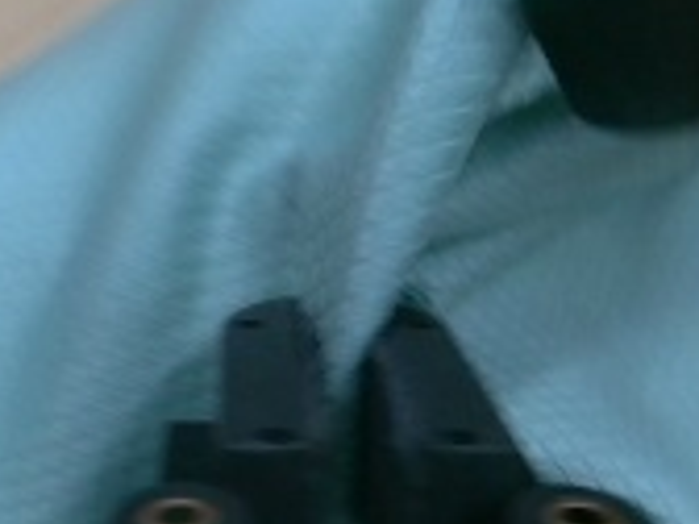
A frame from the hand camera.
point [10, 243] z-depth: 11.4 centimeters
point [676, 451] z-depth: 11.2 centimeters
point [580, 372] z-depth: 11.5 centimeters
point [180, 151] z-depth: 10.4 centimeters
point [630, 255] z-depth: 13.0 centimeters
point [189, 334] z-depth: 10.0 centimeters
